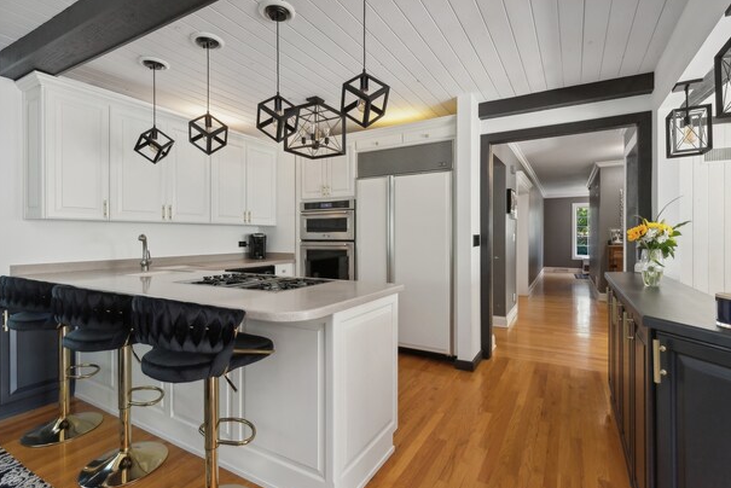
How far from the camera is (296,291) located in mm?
1866

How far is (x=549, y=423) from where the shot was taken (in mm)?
2358

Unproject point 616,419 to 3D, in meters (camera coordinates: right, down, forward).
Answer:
(1.60, 1.11, 2.23)

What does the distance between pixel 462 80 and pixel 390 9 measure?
45.0 inches

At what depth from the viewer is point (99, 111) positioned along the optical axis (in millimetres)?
2916

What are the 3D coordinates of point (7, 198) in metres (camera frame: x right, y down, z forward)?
(-2.63, -0.33, 2.69)

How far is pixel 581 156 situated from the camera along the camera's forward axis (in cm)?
608

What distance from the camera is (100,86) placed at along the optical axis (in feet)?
10.5

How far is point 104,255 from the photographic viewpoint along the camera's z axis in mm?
3231

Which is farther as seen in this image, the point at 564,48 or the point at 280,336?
the point at 564,48

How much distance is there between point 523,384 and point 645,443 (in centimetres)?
175

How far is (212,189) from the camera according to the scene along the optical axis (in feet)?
12.6

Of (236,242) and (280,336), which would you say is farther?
(236,242)

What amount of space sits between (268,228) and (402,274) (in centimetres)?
198

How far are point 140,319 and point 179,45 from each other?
196 centimetres

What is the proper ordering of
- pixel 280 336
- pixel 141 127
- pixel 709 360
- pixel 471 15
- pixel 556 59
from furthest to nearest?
1. pixel 141 127
2. pixel 556 59
3. pixel 471 15
4. pixel 280 336
5. pixel 709 360

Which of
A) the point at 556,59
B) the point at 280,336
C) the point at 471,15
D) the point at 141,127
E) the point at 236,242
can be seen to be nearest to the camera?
the point at 280,336

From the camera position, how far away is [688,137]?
6.24 ft

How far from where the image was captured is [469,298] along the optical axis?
328cm

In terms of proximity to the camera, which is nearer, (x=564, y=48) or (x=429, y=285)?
(x=564, y=48)

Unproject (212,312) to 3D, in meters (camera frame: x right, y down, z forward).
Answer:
(-0.57, 0.25, 1.34)

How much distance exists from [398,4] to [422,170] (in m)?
1.75

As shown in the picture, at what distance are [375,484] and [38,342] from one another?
2.60 metres
